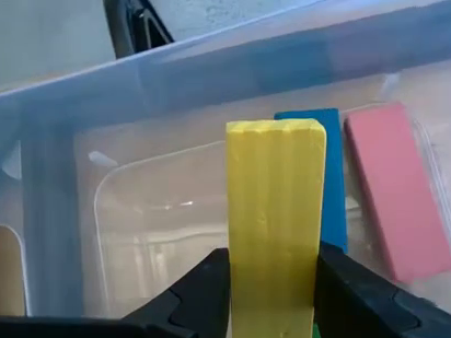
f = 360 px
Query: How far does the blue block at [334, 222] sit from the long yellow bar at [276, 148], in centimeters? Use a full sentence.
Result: As the crow flies, the long yellow bar at [276, 148] to the blue block at [334, 222] is 8.1 cm.
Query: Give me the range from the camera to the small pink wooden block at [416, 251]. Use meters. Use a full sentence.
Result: The z-distance from the camera to the small pink wooden block at [416, 251] is 0.148 m.
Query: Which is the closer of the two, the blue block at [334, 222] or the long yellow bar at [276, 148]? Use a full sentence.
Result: Between the blue block at [334, 222] and the long yellow bar at [276, 148], the one closer to the camera is the long yellow bar.
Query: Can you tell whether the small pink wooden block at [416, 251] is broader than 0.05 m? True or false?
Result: false
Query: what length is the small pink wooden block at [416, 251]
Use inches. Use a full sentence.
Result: The longest measurement of the small pink wooden block at [416, 251] is around 3.0 in.
